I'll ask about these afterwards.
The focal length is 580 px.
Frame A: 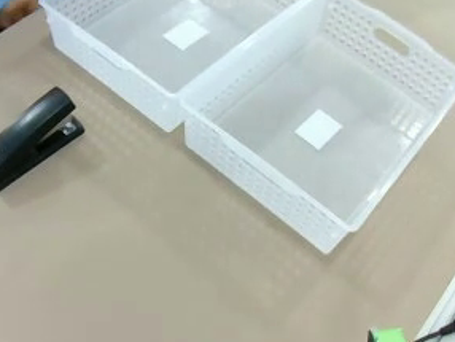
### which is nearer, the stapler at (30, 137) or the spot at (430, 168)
Of the two, the stapler at (30, 137) and the spot at (430, 168), the one nearest the camera is the stapler at (30, 137).

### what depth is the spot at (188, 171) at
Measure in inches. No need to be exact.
The spot at (188, 171) lies at roughly 24 in from the camera.

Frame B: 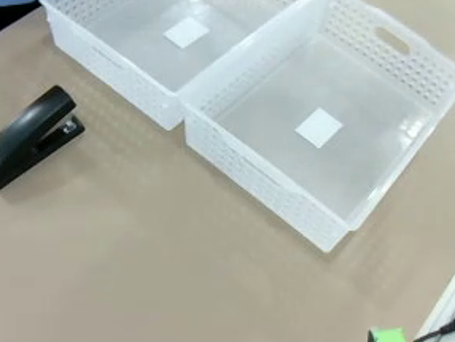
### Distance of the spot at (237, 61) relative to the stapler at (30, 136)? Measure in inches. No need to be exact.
A string stretched from the stapler at (30, 136) to the spot at (237, 61) would measure 9 in.

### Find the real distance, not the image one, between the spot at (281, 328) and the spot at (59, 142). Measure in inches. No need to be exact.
The actual distance between the spot at (281, 328) and the spot at (59, 142) is close to 12 in.

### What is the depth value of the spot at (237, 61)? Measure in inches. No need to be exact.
Looking through the camera, the spot at (237, 61) is about 24 in away.

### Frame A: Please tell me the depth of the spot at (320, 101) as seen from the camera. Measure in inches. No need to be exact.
The spot at (320, 101) lies at roughly 27 in from the camera.

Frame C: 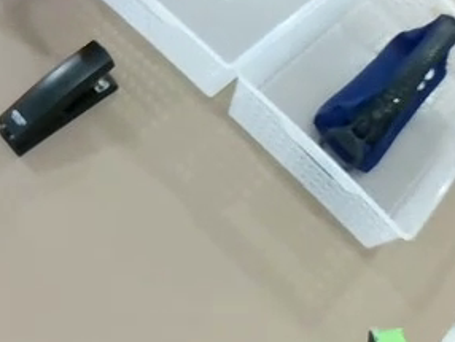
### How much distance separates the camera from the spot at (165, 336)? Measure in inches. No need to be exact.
The picture puts the spot at (165, 336) at a depth of 19 in.

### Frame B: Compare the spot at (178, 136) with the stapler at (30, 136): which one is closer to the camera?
In the depth comparison of the spot at (178, 136) and the stapler at (30, 136), the closer one is the stapler at (30, 136).

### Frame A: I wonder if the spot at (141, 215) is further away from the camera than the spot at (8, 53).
No

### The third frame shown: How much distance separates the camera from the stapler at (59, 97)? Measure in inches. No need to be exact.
The stapler at (59, 97) is at a depth of 19 in.

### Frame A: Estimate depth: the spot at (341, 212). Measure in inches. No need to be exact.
Seen from the camera, the spot at (341, 212) lies at a depth of 24 in.

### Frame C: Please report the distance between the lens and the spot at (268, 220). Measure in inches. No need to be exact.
Seen from the camera, the spot at (268, 220) lies at a depth of 21 in.

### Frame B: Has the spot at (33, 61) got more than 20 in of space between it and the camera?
Yes

